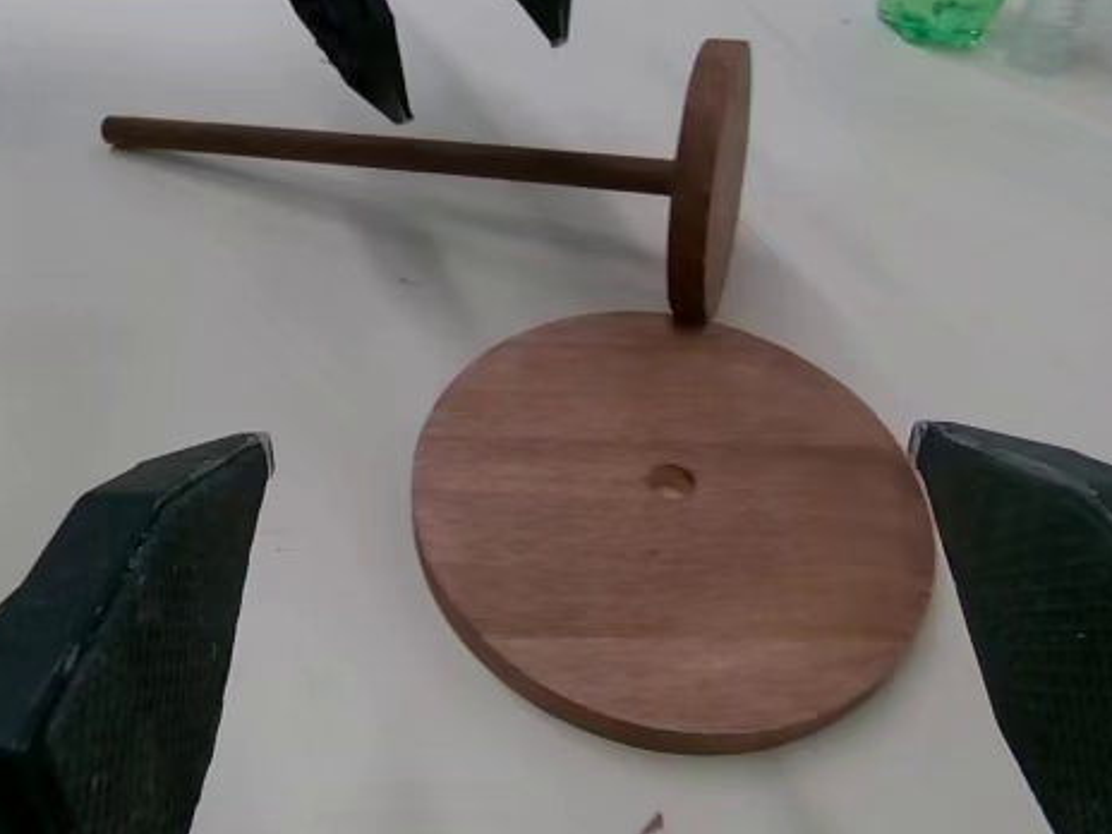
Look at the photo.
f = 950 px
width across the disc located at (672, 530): 13.7 cm.
